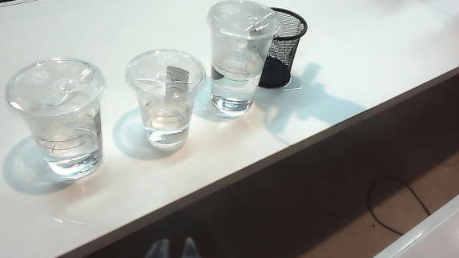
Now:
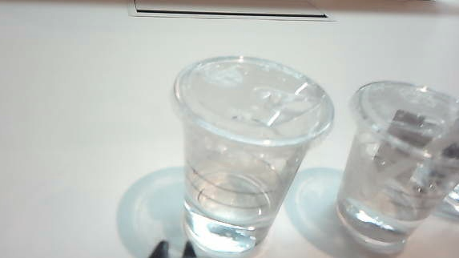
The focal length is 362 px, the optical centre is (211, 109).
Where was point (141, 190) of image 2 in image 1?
[16, 153]
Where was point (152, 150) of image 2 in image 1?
[20, 124]
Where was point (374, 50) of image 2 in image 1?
[194, 2]
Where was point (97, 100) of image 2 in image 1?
out of view
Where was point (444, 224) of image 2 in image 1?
[213, 124]
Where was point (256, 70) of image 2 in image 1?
[57, 70]
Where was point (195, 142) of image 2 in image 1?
[26, 121]
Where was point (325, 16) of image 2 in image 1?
out of view
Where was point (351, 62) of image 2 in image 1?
[174, 17]
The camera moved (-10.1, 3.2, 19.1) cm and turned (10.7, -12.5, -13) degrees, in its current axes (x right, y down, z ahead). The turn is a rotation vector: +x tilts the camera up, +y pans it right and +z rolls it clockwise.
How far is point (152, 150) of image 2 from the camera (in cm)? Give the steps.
In image 1: (20, 124)
Lens distortion: small
Without the rotation = (20, 124) rotated by (-10.7, 12.5, 13) degrees = (104, 156)
Shift in x = 104 - 152 = -48 px
Pixels from centre = 104 - 211 = -107 px
Depth = (focal length * move right - pixels from centre * move ahead) / shift = (362 * (-10.1) - (-107) * 19.1) / (-48) = (-3656.2 - (-2043.7)) / (-48) = -1612.5 / (-48) = 33.6 cm
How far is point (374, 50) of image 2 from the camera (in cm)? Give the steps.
In image 1: (194, 2)
Lens distortion: small
Without the rotation = (194, 2) rotated by (-10.7, 12.5, 13) degrees = (289, 79)
Shift in x = 289 - 374 = -85 px
Pixels from centre = 289 - 211 = 78 px
Depth = (focal length * move right - pixels from centre * move ahead) / shift = (362 * (-10.1) - 78 * 19.1) / (-85) = (-3656.2 - 1489.8) / (-85) = -5146 / (-85) = 60.5 cm
